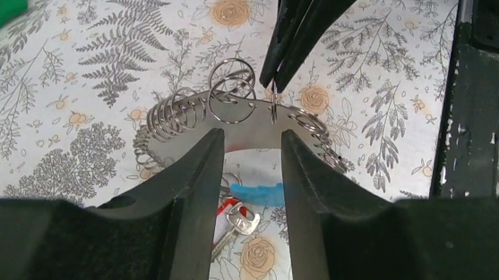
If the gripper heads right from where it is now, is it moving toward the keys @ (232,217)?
No.
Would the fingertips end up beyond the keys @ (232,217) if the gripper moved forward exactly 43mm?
Yes.
